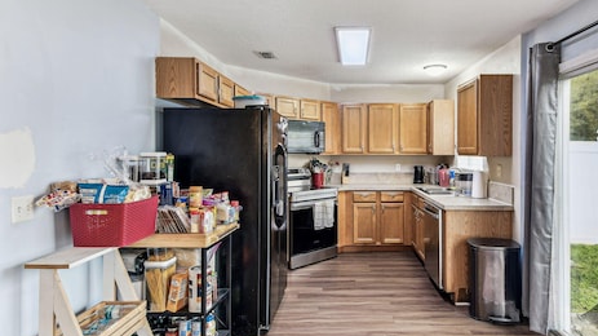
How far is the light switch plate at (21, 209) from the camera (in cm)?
157.1
